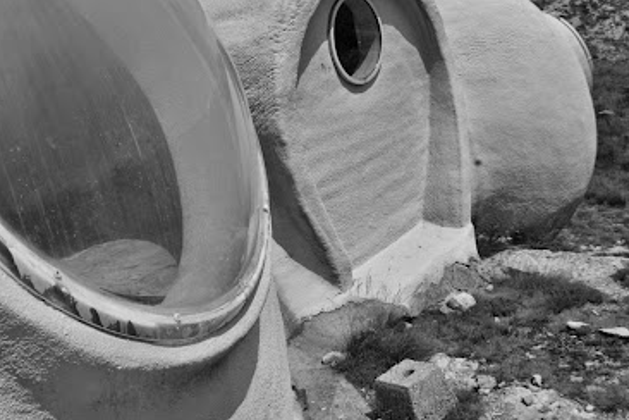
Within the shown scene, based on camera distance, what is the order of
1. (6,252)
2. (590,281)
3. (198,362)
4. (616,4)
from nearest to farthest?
(6,252)
(198,362)
(590,281)
(616,4)

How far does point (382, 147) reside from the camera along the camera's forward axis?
23.8 feet

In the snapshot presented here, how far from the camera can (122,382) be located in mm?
3042

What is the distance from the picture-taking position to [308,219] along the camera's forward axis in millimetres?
6343

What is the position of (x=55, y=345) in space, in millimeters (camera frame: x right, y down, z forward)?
(-796, 416, 2786)

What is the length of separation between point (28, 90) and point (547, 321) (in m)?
4.61

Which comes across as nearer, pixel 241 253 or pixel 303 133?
pixel 241 253

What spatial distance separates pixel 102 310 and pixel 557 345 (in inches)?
158

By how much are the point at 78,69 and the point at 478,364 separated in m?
3.65

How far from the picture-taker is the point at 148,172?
340cm

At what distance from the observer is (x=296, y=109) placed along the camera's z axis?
628cm

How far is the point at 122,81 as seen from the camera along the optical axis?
11.2 ft

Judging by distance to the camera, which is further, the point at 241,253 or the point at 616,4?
the point at 616,4

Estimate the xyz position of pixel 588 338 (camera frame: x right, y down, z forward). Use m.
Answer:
(1.82, 0.85, 6.30)

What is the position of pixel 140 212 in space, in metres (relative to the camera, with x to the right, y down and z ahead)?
(-0.64, 0.01, 3.32)

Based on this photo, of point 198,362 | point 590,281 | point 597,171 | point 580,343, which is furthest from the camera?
point 597,171

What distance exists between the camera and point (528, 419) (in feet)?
17.1

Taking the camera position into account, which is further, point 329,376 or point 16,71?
point 329,376

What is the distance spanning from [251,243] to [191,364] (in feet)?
2.66

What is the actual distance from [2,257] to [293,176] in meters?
3.59

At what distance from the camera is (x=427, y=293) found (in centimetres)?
718

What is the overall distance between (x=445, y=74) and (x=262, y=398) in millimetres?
4434

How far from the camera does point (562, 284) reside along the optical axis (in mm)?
7218
